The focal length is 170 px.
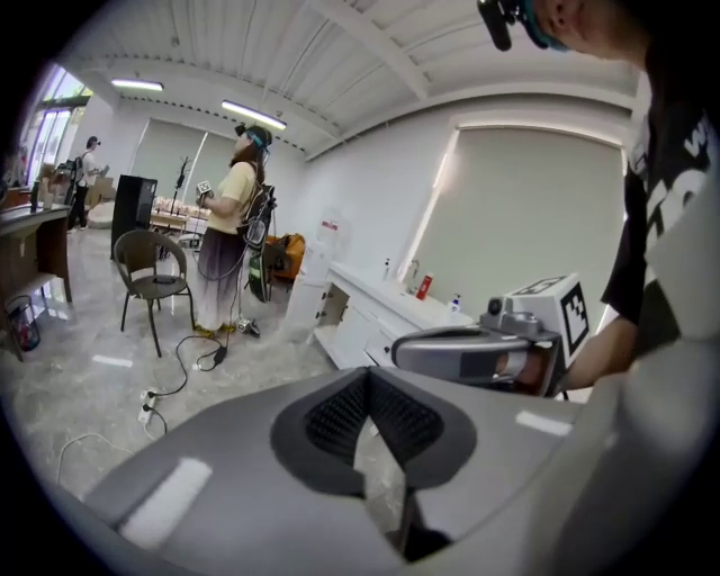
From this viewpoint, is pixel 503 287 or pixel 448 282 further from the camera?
pixel 448 282

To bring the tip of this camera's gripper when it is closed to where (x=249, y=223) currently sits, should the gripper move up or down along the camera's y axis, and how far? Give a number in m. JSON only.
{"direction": "up", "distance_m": 0.437}

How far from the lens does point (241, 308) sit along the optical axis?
4.910ft

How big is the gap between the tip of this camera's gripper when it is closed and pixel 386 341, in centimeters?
77.3

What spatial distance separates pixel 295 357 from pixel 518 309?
1399 millimetres

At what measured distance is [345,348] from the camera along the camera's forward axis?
3.508 ft

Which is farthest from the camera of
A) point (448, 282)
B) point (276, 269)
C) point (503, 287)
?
point (276, 269)

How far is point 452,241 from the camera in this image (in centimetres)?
125.4

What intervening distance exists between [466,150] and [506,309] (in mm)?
1851

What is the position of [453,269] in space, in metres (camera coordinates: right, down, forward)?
(0.714, -0.142, 1.229)

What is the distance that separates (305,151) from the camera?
135.35 inches

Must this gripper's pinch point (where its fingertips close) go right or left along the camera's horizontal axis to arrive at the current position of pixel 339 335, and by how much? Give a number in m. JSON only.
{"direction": "left", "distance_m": 0.174}

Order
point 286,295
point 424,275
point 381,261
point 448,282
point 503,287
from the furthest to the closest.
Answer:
point 286,295, point 381,261, point 424,275, point 448,282, point 503,287

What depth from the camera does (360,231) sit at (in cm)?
187.6

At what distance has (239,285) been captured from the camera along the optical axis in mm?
1096

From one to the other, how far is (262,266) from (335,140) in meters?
2.906

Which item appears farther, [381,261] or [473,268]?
[381,261]

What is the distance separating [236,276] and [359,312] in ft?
2.918

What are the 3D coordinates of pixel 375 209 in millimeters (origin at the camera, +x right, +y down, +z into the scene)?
(133, -854, 1751)

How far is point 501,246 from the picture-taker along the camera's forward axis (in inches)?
38.66

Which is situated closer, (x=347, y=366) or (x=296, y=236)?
(x=347, y=366)

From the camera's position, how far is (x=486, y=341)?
10.8 cm

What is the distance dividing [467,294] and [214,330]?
1869 millimetres

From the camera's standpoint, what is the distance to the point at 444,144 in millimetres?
1206

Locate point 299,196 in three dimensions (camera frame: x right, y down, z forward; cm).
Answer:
(-155.9, -225.3, 372.2)

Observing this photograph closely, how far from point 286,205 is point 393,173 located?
10.548ft

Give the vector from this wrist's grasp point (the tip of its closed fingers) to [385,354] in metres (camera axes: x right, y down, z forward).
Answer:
(0.107, 0.298, 0.725)
